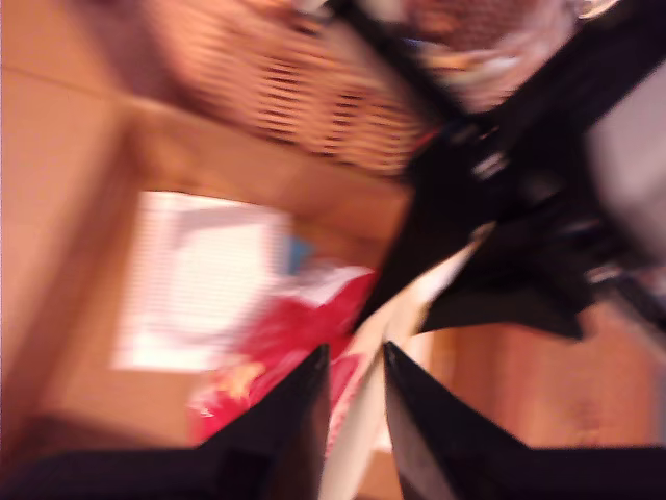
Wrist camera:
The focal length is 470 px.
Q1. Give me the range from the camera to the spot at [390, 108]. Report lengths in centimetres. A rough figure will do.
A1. 21 cm.

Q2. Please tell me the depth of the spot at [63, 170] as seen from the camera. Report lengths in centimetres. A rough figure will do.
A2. 20 cm.

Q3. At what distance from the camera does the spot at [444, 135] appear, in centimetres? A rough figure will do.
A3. 14 cm.

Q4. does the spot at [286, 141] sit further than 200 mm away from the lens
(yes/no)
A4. Yes.

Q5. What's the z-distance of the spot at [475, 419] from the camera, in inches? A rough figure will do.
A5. 3 in.

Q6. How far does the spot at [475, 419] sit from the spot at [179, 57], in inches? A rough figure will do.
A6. 8 in.

